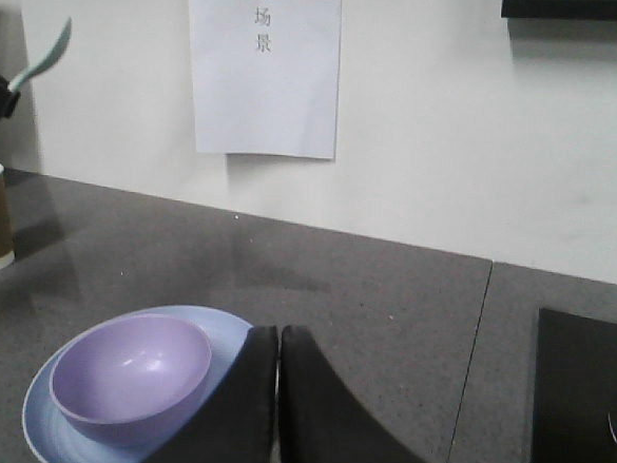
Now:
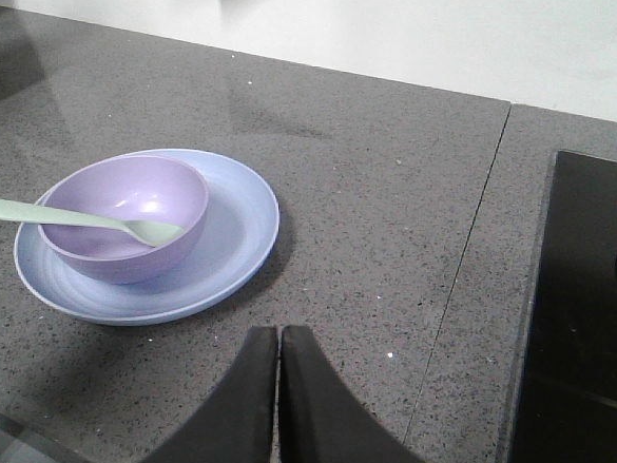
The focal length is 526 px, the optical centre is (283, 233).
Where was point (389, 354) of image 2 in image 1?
out of view
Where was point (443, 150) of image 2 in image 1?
[432, 306]
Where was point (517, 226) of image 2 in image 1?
[508, 383]
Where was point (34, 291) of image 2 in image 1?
[38, 454]
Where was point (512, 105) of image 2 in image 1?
[493, 263]
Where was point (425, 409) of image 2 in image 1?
out of view
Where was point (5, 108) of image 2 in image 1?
[25, 266]
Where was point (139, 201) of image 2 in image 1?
[145, 361]
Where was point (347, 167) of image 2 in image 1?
[343, 322]
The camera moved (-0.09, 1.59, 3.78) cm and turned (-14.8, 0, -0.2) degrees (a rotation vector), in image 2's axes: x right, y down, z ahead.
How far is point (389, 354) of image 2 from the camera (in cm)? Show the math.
In image 1: out of view, so can't triangulate
Depth by eye ≈ 37.3 cm
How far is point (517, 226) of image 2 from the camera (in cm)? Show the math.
In image 1: (508, 383)
Lens distortion: small
With the camera's turn undone = (508, 383) rotated by (14.8, 0, 0.2) degrees = (499, 244)
Parallax in x = 499 - 517 = -18 px
Pixels from centre = 499 - 283 = 216 px
Depth = (focal length × move right - pixels from centre × move ahead) / parallax = (526 × (-0.09) - 216 × 3.78) / (-18) = (-47.34 - 816.48) / (-18) = -863.82 / (-18) = 48.0 cm
